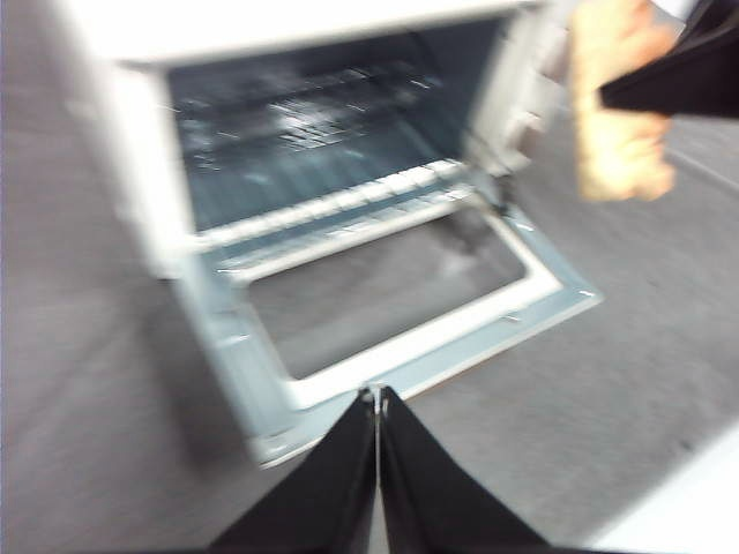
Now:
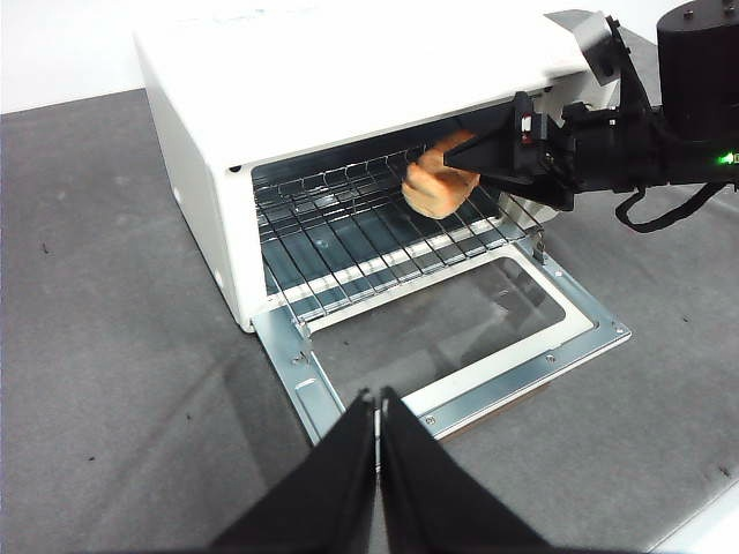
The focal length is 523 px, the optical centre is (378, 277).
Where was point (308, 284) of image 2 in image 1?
[245, 225]
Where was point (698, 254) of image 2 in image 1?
[669, 215]
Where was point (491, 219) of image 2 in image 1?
[459, 164]
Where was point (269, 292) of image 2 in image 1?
[195, 232]
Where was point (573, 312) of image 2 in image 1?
[538, 270]
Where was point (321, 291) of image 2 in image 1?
[261, 235]
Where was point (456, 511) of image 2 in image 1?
on the gripper
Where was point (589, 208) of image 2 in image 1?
[561, 158]
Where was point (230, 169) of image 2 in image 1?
[131, 65]
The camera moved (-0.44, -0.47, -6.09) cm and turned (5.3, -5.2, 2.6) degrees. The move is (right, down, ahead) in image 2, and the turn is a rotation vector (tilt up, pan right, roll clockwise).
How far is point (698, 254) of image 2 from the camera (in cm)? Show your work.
In image 1: (669, 215)
Lens distortion: small
Without the rotation = (669, 215) rotated by (-5.3, 5.2, -2.6) degrees = (730, 247)
Shift in x = 730 - 698 = 32 px
Pixels from centre = 730 - 378 = 352 px
Depth = (focal length * move right - pixels from centre * move ahead) / shift = (523 * (-0.44) - 352 * (-6.09)) / 32 = (-230.12 - (-2143.68)) / 32 = 1913.56 / 32 = 59.8 cm
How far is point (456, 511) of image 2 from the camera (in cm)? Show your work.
In image 1: it moves with the camera, so can't triangulate
Estimated depth: about 7.2 cm
